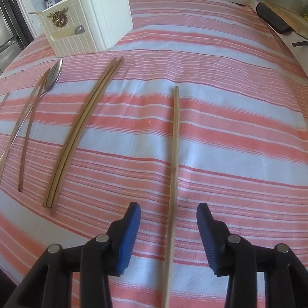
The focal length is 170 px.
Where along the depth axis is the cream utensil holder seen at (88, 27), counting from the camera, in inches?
It's roughly 8.1 in from the lens.

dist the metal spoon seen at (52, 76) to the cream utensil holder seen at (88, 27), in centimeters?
Roughly 10.2 cm.

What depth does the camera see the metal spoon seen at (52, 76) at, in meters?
It's 0.224 m away.

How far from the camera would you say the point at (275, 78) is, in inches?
Depth: 7.4 in.

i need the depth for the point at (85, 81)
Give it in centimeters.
Approximately 22.1 cm.

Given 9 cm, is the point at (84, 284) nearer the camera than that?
Yep

